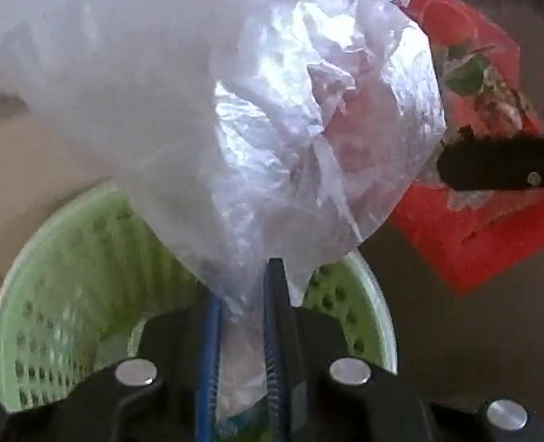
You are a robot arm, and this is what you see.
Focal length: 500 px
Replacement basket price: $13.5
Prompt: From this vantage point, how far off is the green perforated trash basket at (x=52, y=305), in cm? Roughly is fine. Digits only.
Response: 37

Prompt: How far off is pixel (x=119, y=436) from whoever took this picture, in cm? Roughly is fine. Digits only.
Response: 7

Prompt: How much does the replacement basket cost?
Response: It costs $13.5.

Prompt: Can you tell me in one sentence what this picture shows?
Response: A dark gripper holds a crumpled, translucent plastic bag over a light green basket with holes in its sides, with something red and shiny off to the right.

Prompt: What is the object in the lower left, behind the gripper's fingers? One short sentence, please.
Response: It is a light green basket with holes in its sides.

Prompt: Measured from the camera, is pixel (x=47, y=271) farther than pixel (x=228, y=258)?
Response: yep

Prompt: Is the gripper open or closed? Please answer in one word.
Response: Closed

